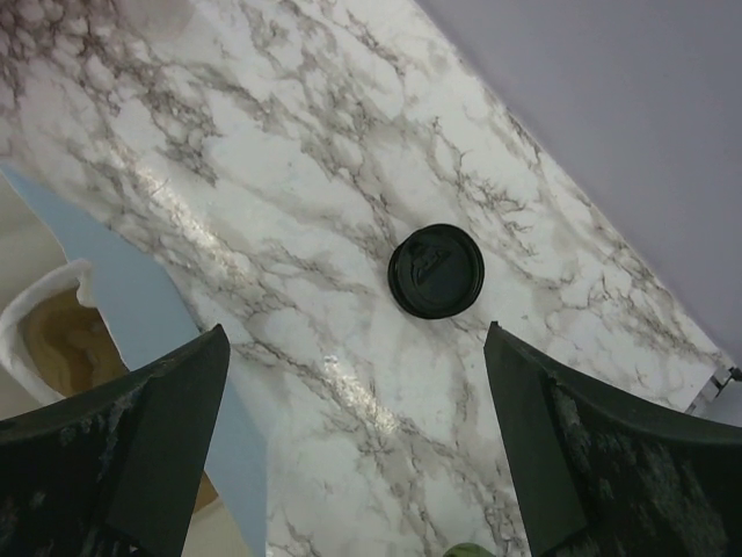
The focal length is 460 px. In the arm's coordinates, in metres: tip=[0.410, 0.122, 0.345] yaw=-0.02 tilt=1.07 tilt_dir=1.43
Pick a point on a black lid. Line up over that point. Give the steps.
Black lid: at (436, 267)
Spot straight below the gripper: (300, 358)
Error right in the picture ≈ 0.131 m
Error up in the picture ≈ 0.089 m
Picture right, in the arm's axes = (cos(yaw), sin(yaw)) = (cos(-0.02), sin(-0.02)) = (1.000, -0.020)
Picture up, in the arm's axes = (-sin(yaw), cos(yaw)) = (0.020, 1.000)
Move = error right × picture right + error up × picture up = 0.131 × (1.000, -0.020) + 0.089 × (0.020, 1.000) = (0.133, 0.086) m
Target = tip + move = (0.410, 0.122) + (0.133, 0.086) = (0.543, 0.208) m
Length of the move = √(0.133² + 0.086²) = 0.158 m
Lined up before moving (within 0.02 m)? 0.158 ≥ 0.02, so no
